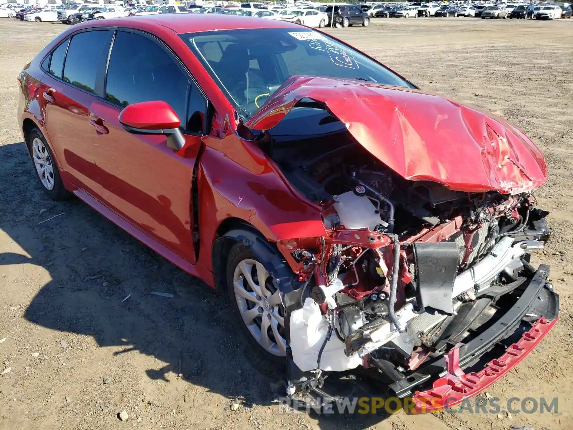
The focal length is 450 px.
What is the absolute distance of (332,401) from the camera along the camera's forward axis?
96.9 inches

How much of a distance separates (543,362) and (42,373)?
10.1 feet

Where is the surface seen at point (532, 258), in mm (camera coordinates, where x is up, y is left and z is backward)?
(-365, -2081, -3846)

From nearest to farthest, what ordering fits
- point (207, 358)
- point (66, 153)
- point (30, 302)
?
point (207, 358) → point (30, 302) → point (66, 153)

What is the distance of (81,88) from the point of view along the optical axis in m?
3.88

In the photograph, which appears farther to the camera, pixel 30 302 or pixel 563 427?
pixel 30 302

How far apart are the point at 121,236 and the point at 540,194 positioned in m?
4.41

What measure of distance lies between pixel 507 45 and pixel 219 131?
21140 mm

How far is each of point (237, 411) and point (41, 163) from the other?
152 inches

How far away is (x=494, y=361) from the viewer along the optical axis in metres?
2.33

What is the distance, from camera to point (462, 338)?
2.49m

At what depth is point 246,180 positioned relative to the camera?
2.53 m

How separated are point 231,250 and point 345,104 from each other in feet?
3.54

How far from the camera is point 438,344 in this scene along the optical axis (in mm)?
2400

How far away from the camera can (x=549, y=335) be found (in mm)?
3023

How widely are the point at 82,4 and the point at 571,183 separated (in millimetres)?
49961

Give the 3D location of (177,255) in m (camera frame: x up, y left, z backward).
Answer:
(-0.29, 0.78, -3.25)

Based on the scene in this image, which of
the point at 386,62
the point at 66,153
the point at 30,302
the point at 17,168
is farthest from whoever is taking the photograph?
the point at 386,62

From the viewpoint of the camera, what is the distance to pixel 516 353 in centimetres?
238

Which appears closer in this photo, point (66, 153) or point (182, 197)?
point (182, 197)

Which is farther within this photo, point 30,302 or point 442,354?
point 30,302

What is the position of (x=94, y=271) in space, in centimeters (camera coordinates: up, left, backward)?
(-47, 161, -381)

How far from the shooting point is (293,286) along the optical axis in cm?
227
